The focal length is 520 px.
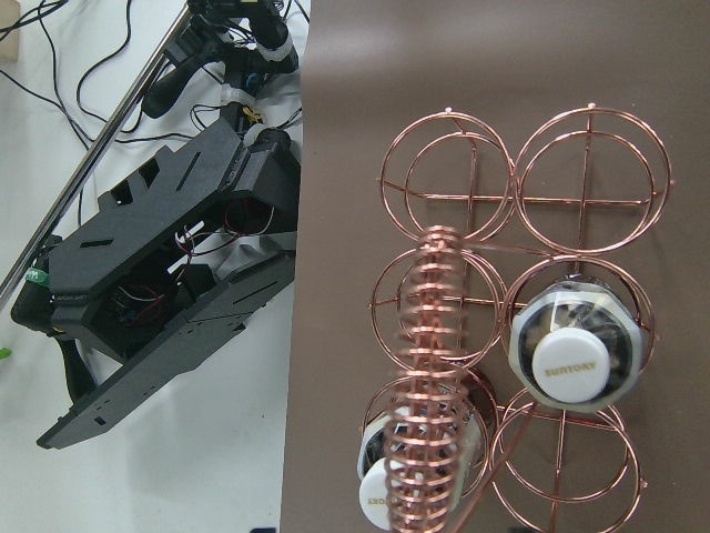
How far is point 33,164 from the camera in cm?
79.3

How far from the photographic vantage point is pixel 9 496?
0.808m

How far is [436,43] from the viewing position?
45.2 centimetres

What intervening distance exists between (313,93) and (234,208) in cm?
14.6

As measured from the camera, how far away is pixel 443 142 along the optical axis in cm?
45.1

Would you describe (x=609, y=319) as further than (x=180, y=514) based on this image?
No

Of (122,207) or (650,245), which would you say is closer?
(650,245)

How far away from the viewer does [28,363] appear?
79.4 centimetres

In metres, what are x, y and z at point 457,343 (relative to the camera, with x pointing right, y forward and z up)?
(0.088, 0.447, -0.064)

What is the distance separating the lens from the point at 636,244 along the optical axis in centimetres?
39.7

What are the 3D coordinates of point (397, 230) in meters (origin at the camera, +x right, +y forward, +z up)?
(0.038, 0.466, 0.035)

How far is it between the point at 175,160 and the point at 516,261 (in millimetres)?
365

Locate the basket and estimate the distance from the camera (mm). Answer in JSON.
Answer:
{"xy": [592, 202], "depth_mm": 407}

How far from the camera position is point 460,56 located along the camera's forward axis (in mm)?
445

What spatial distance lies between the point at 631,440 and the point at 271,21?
0.512 meters

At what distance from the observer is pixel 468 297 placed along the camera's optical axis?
1.457 feet

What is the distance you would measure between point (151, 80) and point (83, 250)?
26.2cm

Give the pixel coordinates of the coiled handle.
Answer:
(429, 355)

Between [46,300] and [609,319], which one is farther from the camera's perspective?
[46,300]
